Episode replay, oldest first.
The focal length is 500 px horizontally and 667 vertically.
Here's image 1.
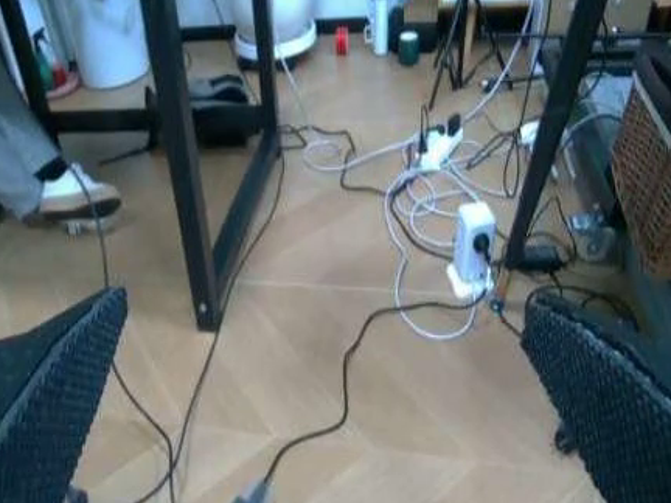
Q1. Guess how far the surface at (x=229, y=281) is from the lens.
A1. 1.4 m

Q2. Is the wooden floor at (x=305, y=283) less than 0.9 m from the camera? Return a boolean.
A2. false

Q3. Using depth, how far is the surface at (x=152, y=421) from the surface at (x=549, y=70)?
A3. 1.6 m

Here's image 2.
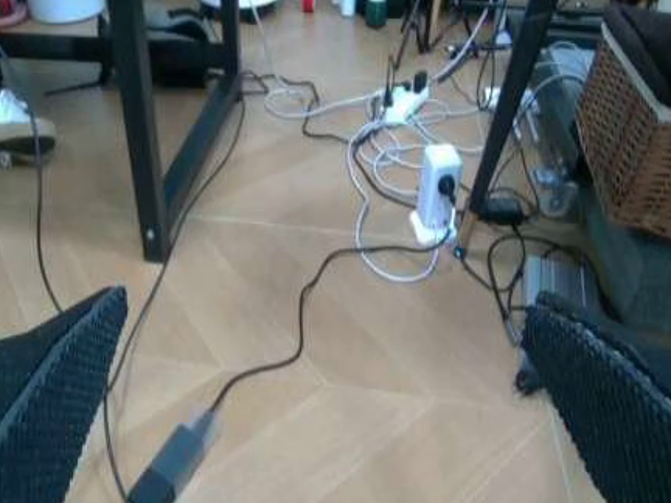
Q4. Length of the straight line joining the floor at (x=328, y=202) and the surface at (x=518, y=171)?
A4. 0.5 m

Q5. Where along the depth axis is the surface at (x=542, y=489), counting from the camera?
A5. 0.8 m

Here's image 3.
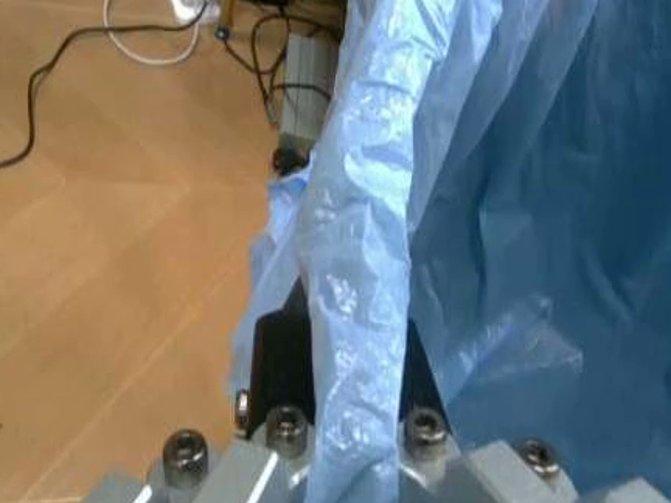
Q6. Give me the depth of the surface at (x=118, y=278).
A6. 0.7 m

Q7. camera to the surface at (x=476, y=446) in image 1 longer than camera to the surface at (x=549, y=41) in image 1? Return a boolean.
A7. false

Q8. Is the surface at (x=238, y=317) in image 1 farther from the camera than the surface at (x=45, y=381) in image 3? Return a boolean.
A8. true

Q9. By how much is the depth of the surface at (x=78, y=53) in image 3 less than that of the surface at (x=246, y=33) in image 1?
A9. 1.4 m

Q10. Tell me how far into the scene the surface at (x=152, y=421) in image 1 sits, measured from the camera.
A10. 1.0 m

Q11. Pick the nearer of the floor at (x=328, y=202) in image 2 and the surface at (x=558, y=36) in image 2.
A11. the floor at (x=328, y=202) in image 2

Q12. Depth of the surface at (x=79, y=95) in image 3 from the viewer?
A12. 0.9 m

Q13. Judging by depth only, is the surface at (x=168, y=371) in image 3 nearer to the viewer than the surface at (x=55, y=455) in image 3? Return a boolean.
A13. false

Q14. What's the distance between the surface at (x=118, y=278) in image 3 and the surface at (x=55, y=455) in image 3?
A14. 0.2 m

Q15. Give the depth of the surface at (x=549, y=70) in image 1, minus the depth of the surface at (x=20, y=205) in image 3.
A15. 1.2 m

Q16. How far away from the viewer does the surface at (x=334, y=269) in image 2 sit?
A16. 1.2 m

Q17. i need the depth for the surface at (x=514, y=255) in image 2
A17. 1.2 m

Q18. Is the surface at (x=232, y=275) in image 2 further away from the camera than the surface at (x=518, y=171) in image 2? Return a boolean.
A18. false

